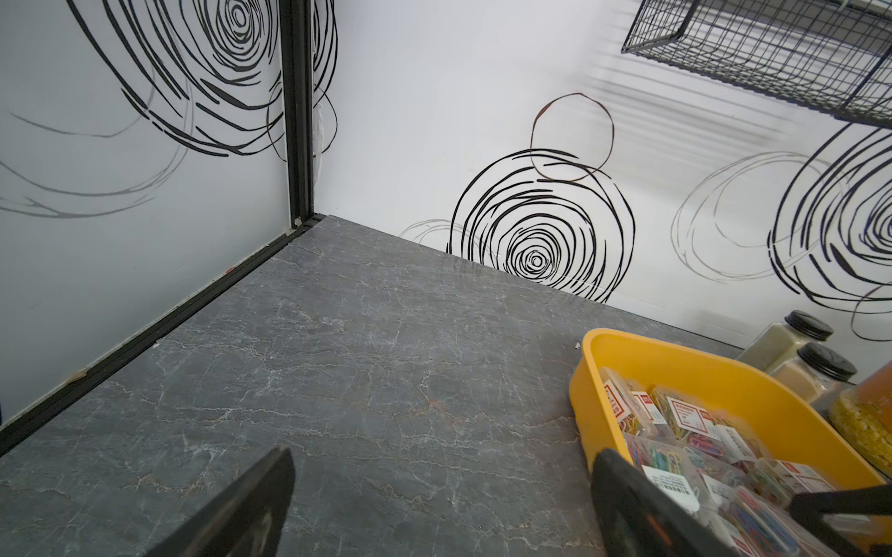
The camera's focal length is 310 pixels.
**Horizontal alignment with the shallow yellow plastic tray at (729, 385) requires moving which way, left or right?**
That's right.

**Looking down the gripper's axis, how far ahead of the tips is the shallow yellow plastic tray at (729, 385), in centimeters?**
Something like 20.5 centimeters.

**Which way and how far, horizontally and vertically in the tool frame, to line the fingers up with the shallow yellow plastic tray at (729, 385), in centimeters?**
It's 32.8 centimeters to the right and 17.2 centimeters down in the gripper's frame.

